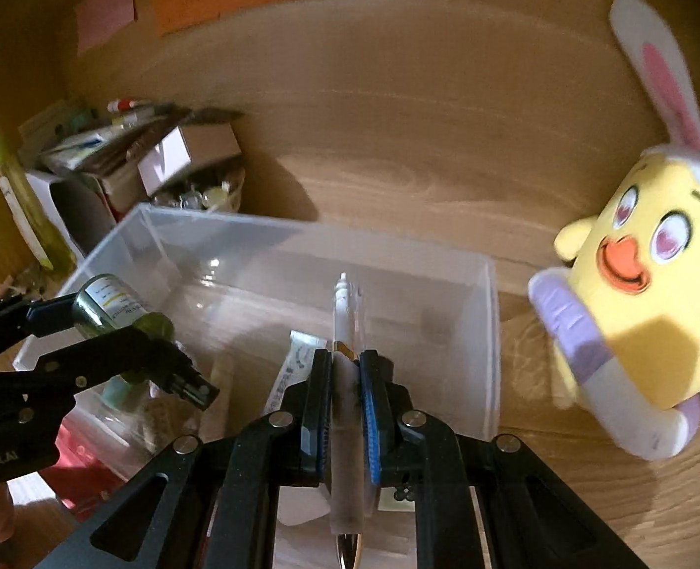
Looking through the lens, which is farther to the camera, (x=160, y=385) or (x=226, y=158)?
(x=226, y=158)

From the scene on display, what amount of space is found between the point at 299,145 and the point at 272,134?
29 mm

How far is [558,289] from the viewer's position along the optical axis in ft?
0.481

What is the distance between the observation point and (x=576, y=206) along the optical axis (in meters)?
0.195

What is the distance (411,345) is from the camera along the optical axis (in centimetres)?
20.3

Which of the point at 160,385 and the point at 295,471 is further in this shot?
the point at 160,385

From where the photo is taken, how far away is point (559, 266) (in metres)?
0.238

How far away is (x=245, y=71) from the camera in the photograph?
20.5 cm

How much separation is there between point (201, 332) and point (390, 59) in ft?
0.803

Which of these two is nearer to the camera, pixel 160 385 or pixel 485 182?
pixel 160 385

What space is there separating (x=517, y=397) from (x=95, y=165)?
1.257 feet

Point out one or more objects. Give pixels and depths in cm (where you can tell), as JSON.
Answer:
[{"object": "plush chick", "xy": [645, 278]}, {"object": "white pen", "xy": [346, 328], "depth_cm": 13.5}]

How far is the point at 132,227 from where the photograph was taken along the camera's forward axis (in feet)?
0.626

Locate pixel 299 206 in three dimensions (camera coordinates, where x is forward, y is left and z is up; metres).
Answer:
(0.294, 0.049, 0.077)

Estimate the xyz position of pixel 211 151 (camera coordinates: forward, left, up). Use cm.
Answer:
(22.5, 11.8, 11.4)

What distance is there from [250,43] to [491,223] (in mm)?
256

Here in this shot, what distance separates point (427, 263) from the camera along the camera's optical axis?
167 mm

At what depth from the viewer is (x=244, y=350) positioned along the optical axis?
201 mm
